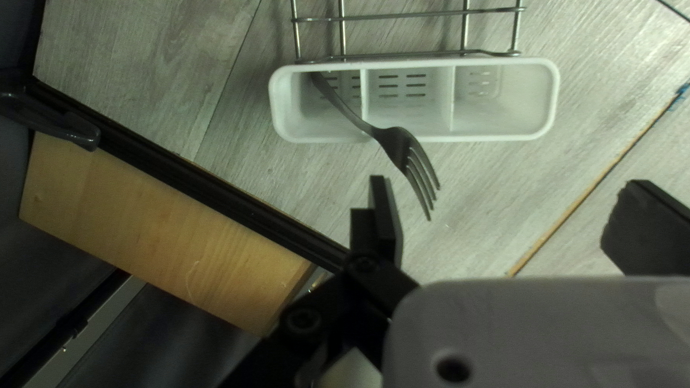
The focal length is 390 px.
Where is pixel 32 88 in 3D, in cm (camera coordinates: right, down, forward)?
(-26.2, -8.9, 32.7)

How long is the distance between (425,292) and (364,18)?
0.257 meters

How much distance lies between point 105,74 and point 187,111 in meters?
0.074

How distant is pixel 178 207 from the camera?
376 mm

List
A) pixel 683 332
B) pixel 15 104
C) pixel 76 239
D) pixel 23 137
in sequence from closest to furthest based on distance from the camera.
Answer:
pixel 683 332, pixel 15 104, pixel 23 137, pixel 76 239

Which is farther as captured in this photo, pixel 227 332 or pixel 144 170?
pixel 227 332

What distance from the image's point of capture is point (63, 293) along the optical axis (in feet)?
1.681

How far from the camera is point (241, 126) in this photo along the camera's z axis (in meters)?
0.335

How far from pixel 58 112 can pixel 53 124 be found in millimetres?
13

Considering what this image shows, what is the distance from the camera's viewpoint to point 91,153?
1.191 feet

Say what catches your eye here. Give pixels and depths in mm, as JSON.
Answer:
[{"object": "fork", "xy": [397, 144], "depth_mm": 203}]

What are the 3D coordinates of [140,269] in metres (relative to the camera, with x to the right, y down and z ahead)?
(-0.215, 0.081, 0.414)

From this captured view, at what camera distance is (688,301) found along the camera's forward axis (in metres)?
0.075

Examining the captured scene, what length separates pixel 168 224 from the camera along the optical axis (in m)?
0.386

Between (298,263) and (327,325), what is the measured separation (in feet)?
0.980

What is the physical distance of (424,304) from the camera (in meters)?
0.077

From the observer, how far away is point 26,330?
46.3cm

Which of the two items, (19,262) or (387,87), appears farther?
(19,262)
